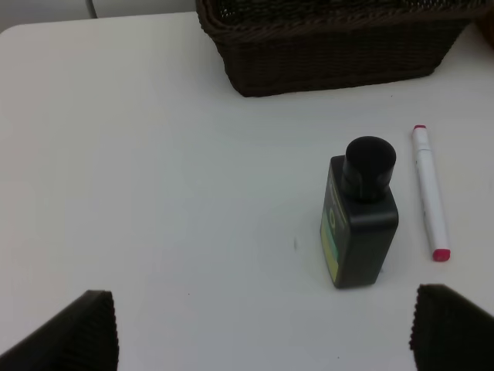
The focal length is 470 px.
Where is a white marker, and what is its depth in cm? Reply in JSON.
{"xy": [434, 220], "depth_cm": 43.0}
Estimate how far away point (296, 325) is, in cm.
39.2
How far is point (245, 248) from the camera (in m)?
0.44
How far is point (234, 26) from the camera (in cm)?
45.2
